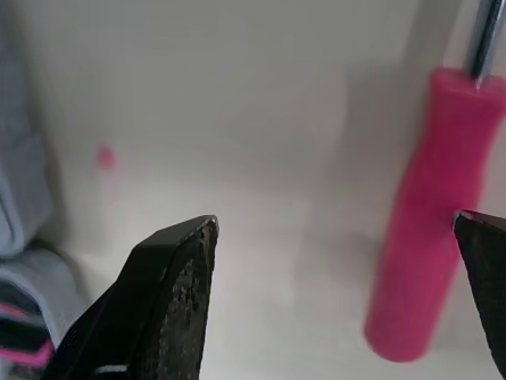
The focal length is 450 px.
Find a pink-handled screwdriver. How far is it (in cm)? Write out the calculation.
Location: (470, 101)
Endpoints: (426, 125), (491, 144)
Span in pixels = √((491 − 426)² + (144 − 125)²) = 68 px
True span ≈ 1.5 cm
Distance = focal length × true span / span in pixels = 450 × 1.5 / 68 = 9.9 cm
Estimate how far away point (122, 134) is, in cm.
12.7
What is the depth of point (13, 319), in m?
0.179
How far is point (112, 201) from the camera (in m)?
0.141
